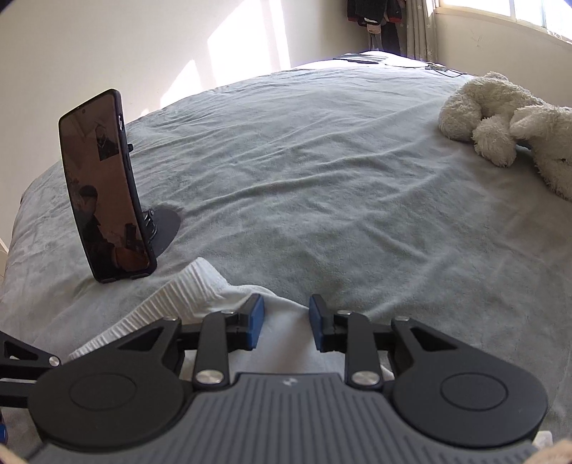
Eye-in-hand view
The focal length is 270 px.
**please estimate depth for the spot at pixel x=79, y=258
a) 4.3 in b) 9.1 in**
b

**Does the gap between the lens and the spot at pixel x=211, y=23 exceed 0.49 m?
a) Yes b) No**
a

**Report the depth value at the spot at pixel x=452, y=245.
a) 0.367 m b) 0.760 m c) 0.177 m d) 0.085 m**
c

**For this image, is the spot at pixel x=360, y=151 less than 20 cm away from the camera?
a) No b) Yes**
a

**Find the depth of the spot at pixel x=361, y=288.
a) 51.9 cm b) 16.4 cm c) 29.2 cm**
b

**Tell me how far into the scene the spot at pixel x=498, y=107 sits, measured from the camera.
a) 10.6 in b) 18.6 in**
a

